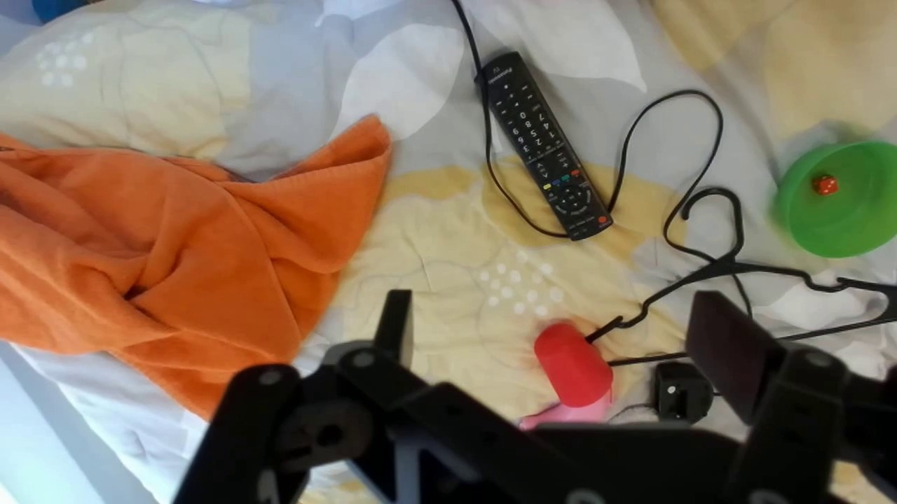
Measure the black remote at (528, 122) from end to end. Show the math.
Real span ≈ 21.1 cm
Endpoints: (493, 60), (592, 235)
Span in the image = √((592 − 493)² + (235 − 60)²) = 201 px
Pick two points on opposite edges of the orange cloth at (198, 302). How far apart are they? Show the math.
Real span ≈ 30.2 cm
Endpoints: (191, 159), (204, 416)
Span in the image = √((204 − 191)² + (416 − 159)²) = 257 px
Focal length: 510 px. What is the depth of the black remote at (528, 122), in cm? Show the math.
Depth = focal length × real span ÷ span in the image = 510 × 21.1 ÷ 201 = 53.5 cm
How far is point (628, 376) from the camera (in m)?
0.673
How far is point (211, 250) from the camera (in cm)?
53.3
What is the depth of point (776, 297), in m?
0.585
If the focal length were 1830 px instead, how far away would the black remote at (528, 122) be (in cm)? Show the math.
Depth = focal length × real span ÷ span in the image = 1830 × 21.1 ÷ 201 = 192.1 cm
